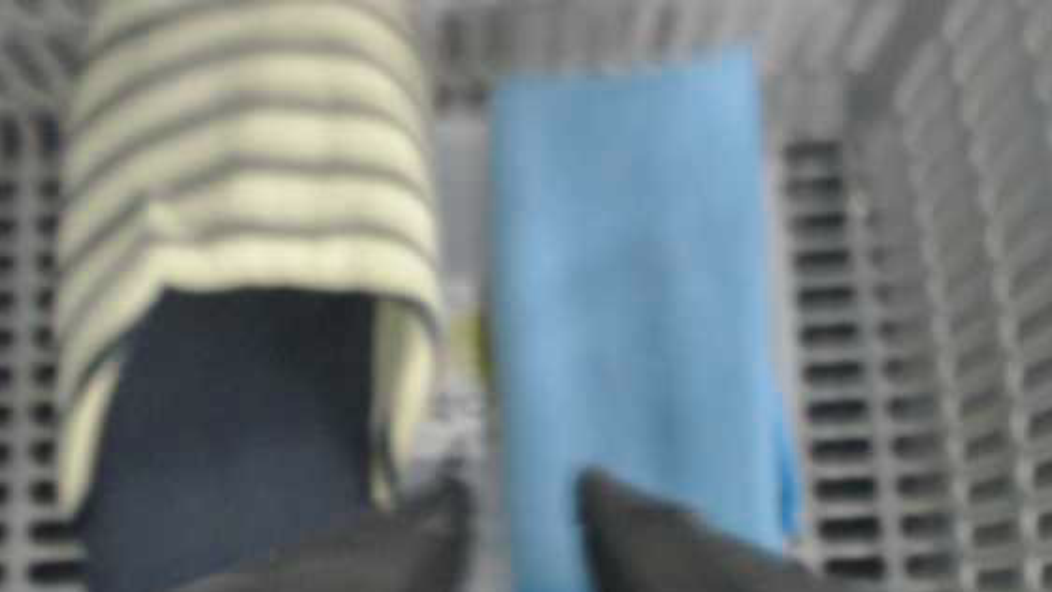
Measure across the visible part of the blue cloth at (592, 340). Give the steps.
Physical size ≈ 7.5 cm
Endpoints: (495, 350), (771, 323)
Size in pixels = √((771 − 495)² + (350 − 323)²) = 277 px
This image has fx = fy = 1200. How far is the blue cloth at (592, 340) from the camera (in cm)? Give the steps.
Distance = focal length × physical size / size in pixels = 1200 × 7.5 / 277 = 32.5 cm
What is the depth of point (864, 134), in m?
0.439
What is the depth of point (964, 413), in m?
0.404
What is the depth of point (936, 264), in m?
0.410
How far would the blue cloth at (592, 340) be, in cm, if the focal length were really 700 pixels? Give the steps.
Distance = focal length × physical size / size in pixels = 700 × 7.5 / 277 = 19.0 cm
